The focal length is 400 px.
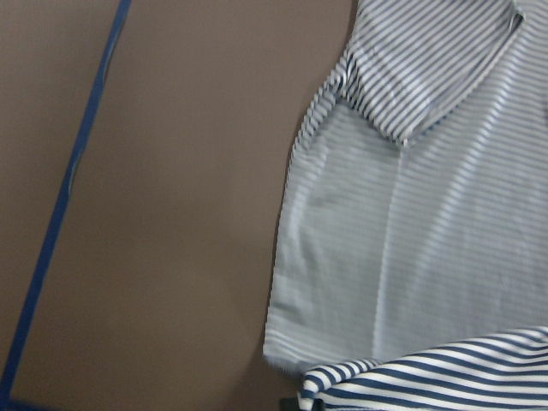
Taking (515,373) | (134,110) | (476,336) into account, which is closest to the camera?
(515,373)

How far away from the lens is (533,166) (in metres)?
0.331

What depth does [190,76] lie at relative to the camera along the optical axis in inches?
13.37

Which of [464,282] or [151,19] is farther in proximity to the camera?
[151,19]

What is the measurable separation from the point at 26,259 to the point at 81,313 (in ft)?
0.206

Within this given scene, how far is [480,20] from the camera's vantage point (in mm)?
348

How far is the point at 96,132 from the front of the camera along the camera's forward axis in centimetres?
33.2

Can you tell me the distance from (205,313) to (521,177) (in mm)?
281

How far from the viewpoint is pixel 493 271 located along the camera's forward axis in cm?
31.8

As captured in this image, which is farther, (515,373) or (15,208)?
(15,208)

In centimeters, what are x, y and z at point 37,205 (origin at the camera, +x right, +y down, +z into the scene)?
(-19.3, -0.2, 32.3)

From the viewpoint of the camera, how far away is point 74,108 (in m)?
0.335

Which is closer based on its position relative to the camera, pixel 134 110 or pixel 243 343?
pixel 243 343

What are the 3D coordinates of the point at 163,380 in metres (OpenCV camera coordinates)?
(-0.086, 0.133, 0.306)

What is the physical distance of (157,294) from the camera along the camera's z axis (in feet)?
1.034

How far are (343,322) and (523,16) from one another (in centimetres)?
30.8

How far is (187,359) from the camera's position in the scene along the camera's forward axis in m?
0.308

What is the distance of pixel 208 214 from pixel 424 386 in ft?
0.640

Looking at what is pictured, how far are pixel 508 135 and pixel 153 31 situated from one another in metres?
0.315

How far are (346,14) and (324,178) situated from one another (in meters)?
0.149

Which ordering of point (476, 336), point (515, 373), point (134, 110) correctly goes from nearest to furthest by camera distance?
point (515, 373) → point (476, 336) → point (134, 110)

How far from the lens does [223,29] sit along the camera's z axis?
34.6cm

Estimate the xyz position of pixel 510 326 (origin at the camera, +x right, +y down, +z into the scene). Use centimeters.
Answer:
(18.4, 9.3, 31.0)
